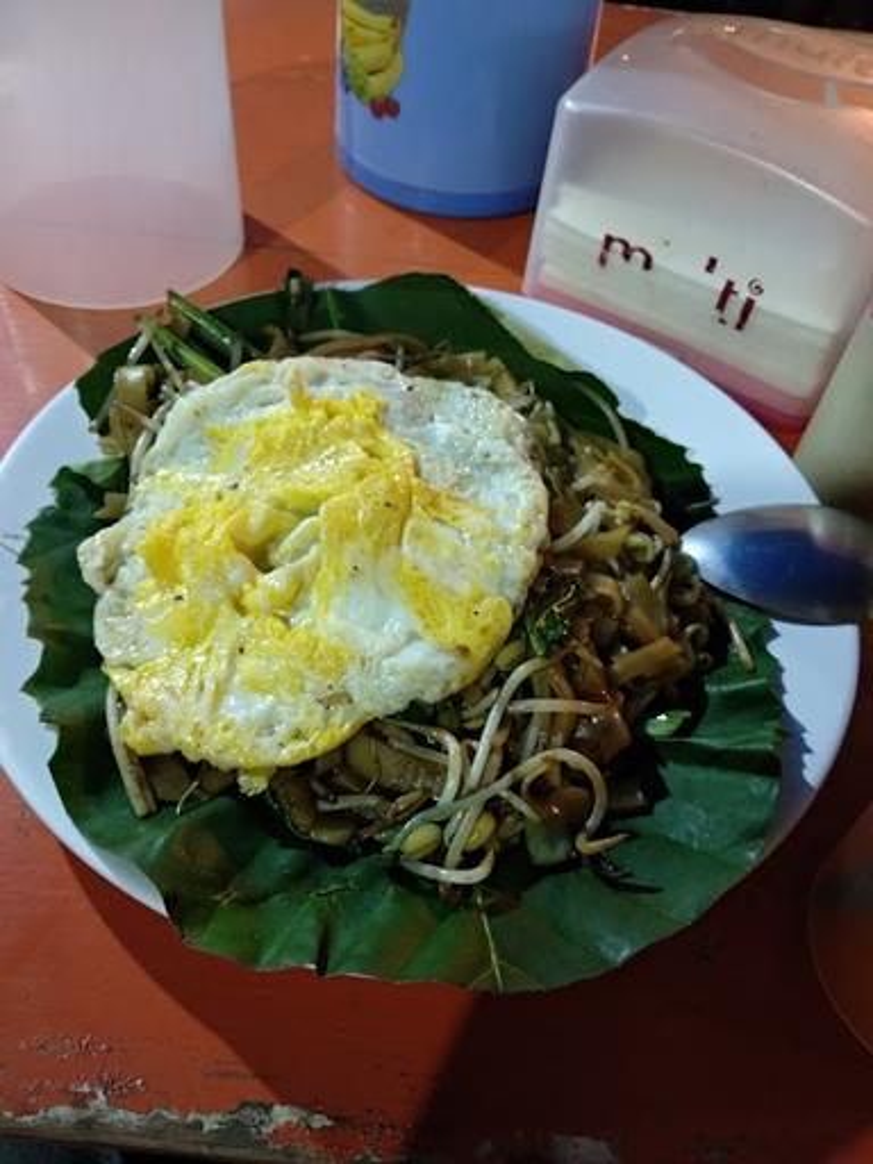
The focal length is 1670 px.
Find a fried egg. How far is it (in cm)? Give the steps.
Location: (312, 558)
Endpoints: (117, 685), (526, 426)
Apparent span = sqrt((526 - 117)**2 + (685 - 426)**2) = 484 px
Real span ~ 12.9 cm
Distance from the camera = focal length * real span / apparent span = 1670 * 12.9 / 484 = 44.5 cm
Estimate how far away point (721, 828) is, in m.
0.419
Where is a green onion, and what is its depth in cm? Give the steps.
Location: (212, 330)
Endpoints: (167, 296), (255, 355)
Apparent span = sqrt((255 - 167)**2 + (355 - 296)**2) = 106 px
Real span ~ 3.3 cm
Distance from the camera = focal length * real span / apparent span = 1670 * 3.3 / 106 = 52.0 cm
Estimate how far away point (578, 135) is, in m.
0.552
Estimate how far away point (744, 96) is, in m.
0.549
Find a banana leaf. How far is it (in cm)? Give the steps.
Location: (369, 890)
Endpoints: (28, 583), (730, 883)
Apparent span = sqrt((730 - 28)**2 + (883 - 583)**2) = 763 px
Real span ~ 19.1 cm
Distance from the camera = focal length * real span / apparent span = 1670 * 19.1 / 763 = 41.8 cm
